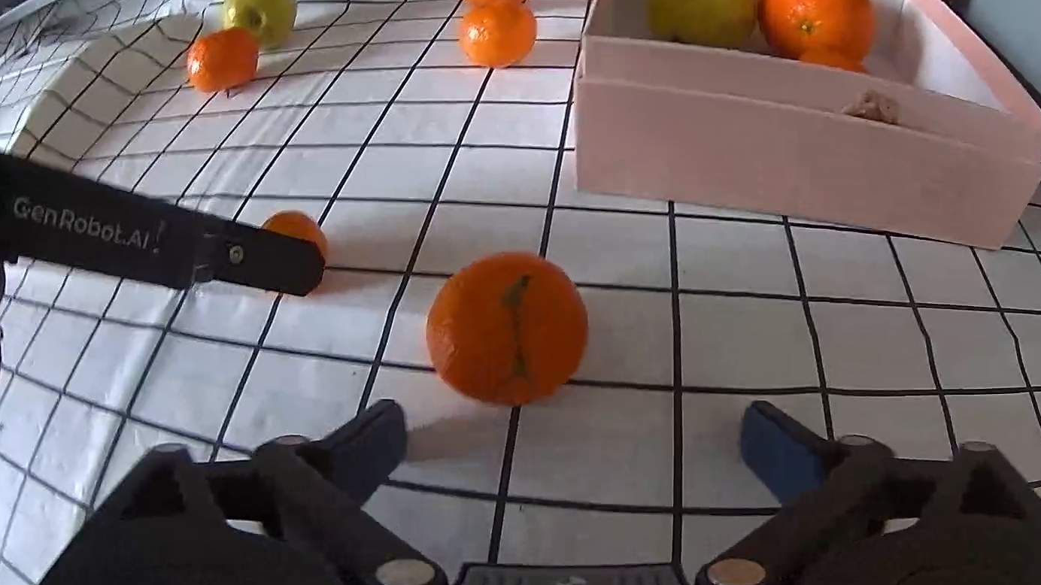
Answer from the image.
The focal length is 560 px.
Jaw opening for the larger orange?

About 4.3 centimetres.

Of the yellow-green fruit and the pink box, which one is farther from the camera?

The yellow-green fruit.

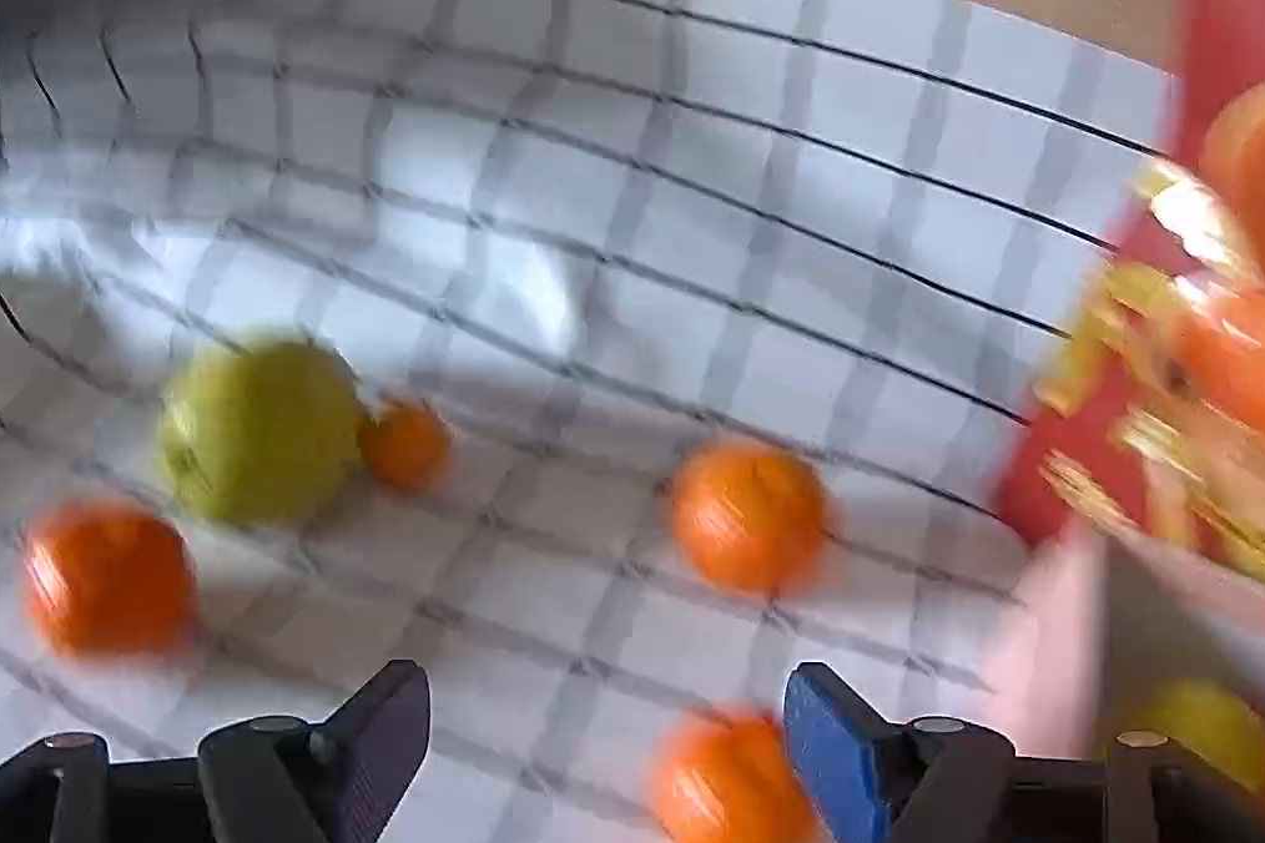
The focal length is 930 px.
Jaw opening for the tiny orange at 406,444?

About 3.0 centimetres.

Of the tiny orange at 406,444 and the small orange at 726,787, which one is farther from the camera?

The tiny orange.

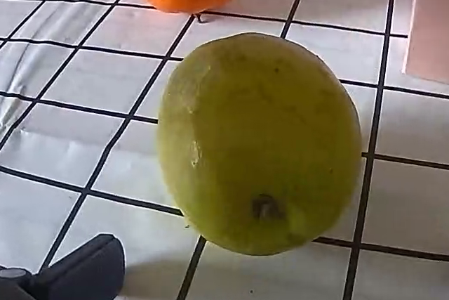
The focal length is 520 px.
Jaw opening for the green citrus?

About 5.1 centimetres.

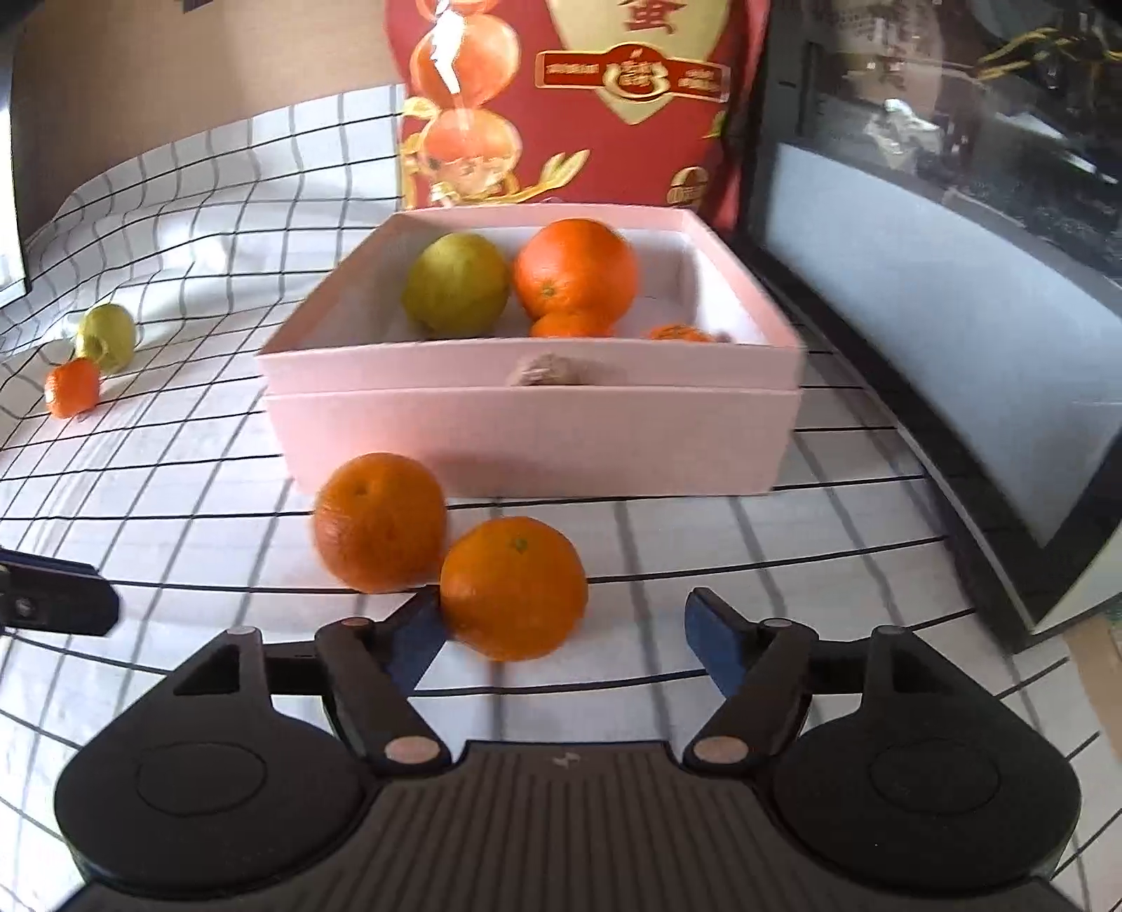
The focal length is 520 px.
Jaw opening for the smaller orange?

About 3.7 centimetres.

